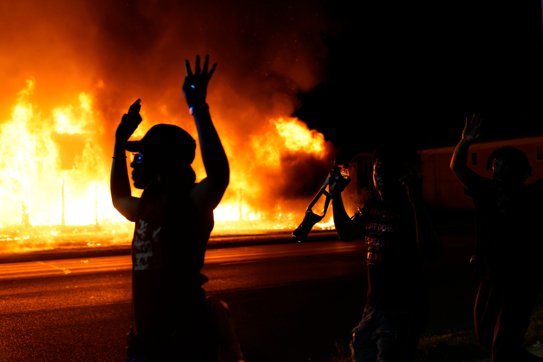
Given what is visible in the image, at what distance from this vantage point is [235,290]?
7789 millimetres

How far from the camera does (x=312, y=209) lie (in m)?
2.86

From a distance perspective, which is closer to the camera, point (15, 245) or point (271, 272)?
point (271, 272)

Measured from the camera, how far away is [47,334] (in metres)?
5.32

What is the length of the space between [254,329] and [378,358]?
9.83 feet

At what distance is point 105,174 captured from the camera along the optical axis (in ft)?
87.8

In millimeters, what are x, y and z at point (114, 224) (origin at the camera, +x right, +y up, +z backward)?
(-9261, -2589, -27203)

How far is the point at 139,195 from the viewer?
77.9 ft

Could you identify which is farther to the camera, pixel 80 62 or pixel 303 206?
pixel 303 206

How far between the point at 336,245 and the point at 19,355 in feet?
39.3

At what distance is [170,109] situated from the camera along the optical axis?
25.5m

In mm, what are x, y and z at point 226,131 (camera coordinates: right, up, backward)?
(-2614, 2833, -26484)

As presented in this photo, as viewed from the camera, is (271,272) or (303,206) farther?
(303,206)

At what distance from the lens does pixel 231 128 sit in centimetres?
2648

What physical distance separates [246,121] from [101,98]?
26.2 feet

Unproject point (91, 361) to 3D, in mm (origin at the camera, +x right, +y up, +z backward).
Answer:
(-1743, -1748, -4457)

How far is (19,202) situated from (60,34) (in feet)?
31.5

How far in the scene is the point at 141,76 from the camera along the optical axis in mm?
25484

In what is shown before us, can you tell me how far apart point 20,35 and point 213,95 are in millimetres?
10173

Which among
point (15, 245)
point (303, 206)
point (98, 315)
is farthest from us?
point (303, 206)

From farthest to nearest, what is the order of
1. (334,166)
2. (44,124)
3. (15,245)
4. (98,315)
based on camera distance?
(44,124) > (15,245) > (98,315) > (334,166)

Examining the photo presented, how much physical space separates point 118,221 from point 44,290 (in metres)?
20.3

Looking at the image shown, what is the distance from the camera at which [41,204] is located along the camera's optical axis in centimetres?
2656
